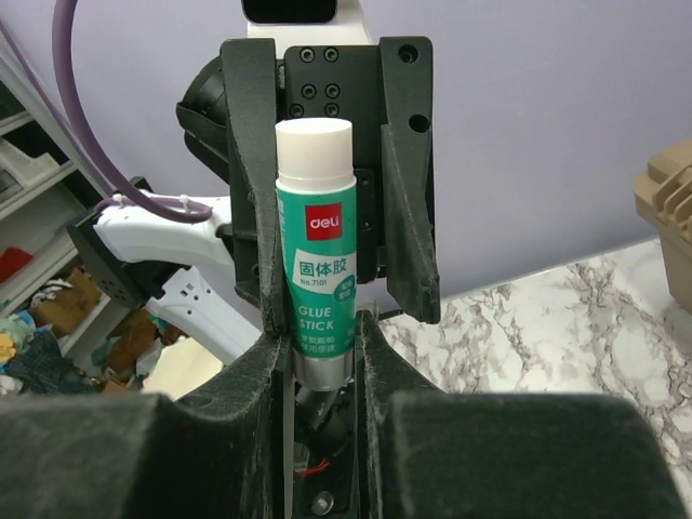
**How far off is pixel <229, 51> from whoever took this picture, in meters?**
approx. 0.160 meters

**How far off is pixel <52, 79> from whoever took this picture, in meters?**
approx. 0.630 meters

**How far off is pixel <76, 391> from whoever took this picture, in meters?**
approx. 1.859 meters

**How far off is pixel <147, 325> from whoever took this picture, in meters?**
approx. 2.301 meters

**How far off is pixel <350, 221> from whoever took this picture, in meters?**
approx. 0.105 meters

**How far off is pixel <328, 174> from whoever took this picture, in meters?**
approx. 0.093 meters

